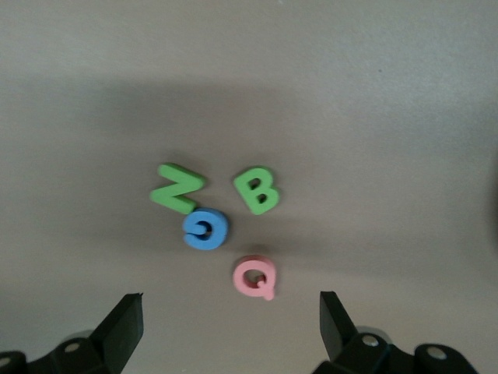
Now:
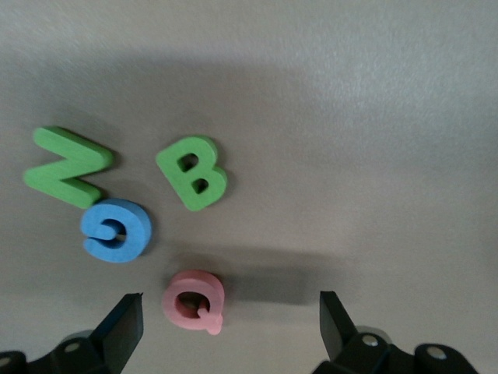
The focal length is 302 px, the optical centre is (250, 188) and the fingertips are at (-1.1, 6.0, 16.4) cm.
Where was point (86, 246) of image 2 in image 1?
[186, 239]
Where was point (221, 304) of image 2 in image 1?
[274, 278]
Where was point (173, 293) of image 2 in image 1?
[241, 270]
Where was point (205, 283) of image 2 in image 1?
[262, 262]
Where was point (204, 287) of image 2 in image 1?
[262, 266]
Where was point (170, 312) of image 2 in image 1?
[239, 284]
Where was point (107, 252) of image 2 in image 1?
[200, 242]
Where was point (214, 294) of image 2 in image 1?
[269, 271]
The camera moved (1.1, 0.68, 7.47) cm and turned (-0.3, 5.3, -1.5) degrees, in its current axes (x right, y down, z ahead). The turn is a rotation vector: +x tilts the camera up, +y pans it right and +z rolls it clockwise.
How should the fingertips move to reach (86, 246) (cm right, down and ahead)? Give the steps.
In image 1: (186, 239)
Lens distortion: small
Corrected for the turn = (186, 239) rotated by (0.3, -5.3, 1.5) degrees = (155, 237)
Parallax in x = 155 − 86 = 69 px
Pixels from centre = 155 − 250 = -95 px
Depth = (focal length × move right − pixels from centre × move ahead) / parallax = (302 × 1.1 − (-95) × 7.47) / 69 = (332.2 − (-709.65)) / 69 = 1041.85 / 69 = 15.1 cm
Right of the camera = (x − centre x) × depth / focal length = (86 − 250) × 15.1 / 302 = -8.2 cm
Down from the camera = (y − centre y) × depth / focal length = (246 − 188) × 15.1 / 302 = 2.9 cm
From the fingertips = (right, down, depth) − fingertips = (-8.2, 2.9, 15.1) − (-1.1, 6.0, 16.4) = (-7.1, -3.1, -1.3) cm
Between the fingers? no
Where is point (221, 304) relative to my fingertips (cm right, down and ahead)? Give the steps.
In image 1: (274, 278)
Lens distortion: small
Corrected for the turn = (274, 278) rotated by (0.3, -5.3, 1.5) degrees = (244, 276)
Parallax in y = 276 − 304 = -28 px
Pixels from centre = 276 − 188 = 88 px
Depth = (focal length × move down − pixels from centre × move ahead) / parallax = (302 × 0.68 − 88 × 7.47) / (-28) = (205.36 − 657.36) / (-28) = -452 / (-28) = 16.1 cm
Right of the camera = (x − centre x) × depth / focal length = (221 − 250) × 16.1 / 302 = -1.5 cm
Down from the camera = (y − centre y) × depth / focal length = (304 − 188) × 16.1 / 302 = 6.2 cm
From the fingertips = (right, down, depth) − fingertips = (-1.5, 6.2, 16.1) − (-1.1, 6.0, 16.4) = (-0.4, 0.2, -0.3) cm
Between the fingers? yes
